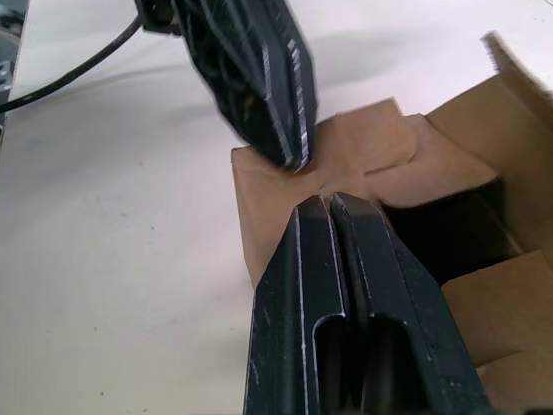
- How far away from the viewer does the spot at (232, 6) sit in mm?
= 104
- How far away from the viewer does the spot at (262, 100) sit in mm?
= 100
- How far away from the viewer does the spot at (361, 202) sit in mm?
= 95
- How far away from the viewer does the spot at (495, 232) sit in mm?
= 108
